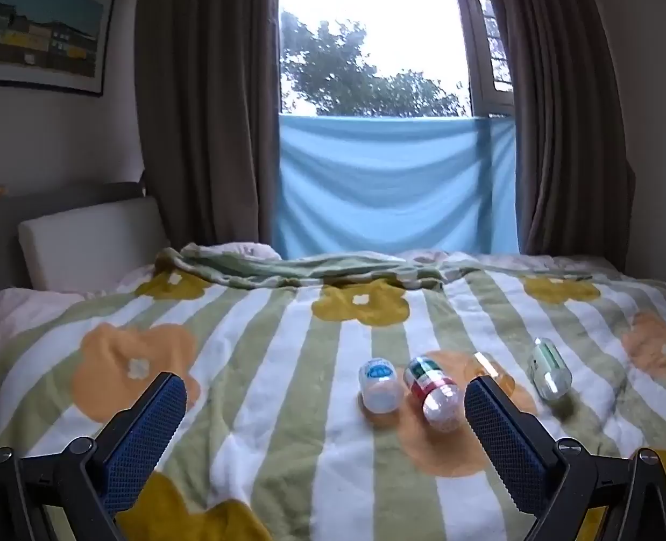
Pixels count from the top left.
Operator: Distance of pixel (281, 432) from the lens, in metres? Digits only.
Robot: 0.421
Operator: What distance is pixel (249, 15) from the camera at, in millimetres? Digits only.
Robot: 1002
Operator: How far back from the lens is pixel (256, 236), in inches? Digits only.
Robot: 49.8
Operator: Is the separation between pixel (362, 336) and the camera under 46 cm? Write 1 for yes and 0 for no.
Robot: 0
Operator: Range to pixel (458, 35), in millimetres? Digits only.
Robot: 1176
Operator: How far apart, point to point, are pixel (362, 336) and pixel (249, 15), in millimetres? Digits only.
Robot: 1260
